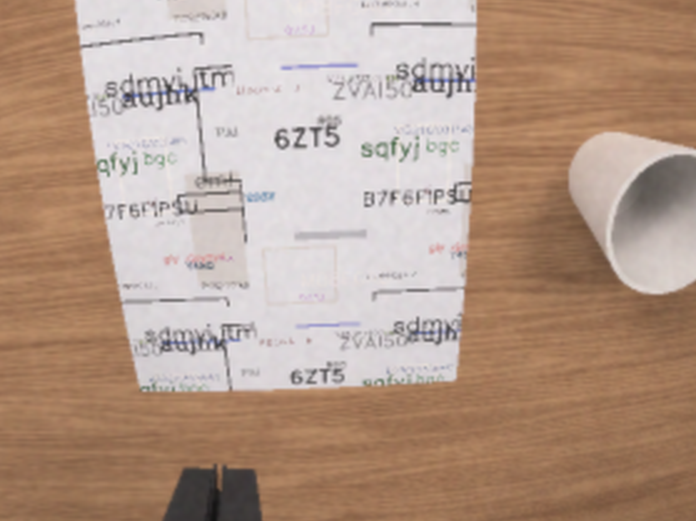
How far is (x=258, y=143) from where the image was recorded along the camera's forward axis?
328 millimetres

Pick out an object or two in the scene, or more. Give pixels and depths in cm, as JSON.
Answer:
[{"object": "cup", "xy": [654, 210], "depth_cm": 33.6}]

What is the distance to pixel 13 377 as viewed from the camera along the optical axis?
1.255ft

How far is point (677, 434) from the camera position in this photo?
0.45 meters

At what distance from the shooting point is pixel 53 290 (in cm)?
35.7

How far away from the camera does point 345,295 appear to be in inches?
14.60
